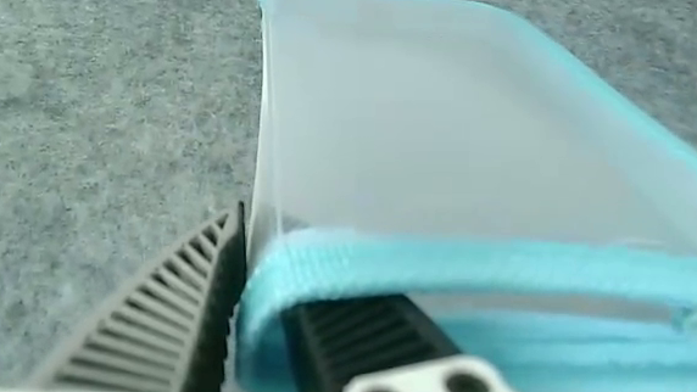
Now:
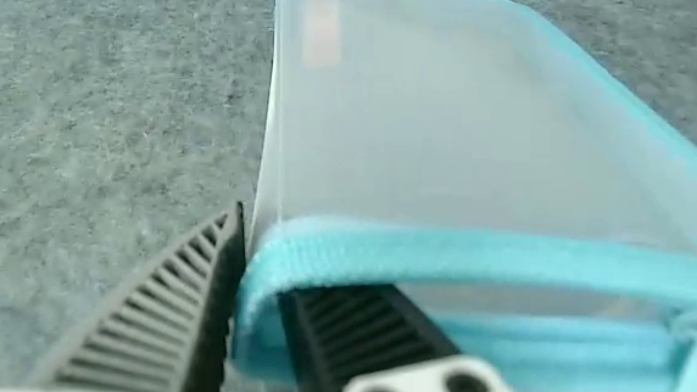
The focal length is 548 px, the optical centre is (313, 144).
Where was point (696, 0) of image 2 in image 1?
out of view
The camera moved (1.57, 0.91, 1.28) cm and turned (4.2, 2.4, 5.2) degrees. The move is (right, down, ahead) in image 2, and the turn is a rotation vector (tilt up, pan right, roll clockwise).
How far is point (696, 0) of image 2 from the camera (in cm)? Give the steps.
In image 1: out of view, so can't triangulate
Depth: about 27.0 cm
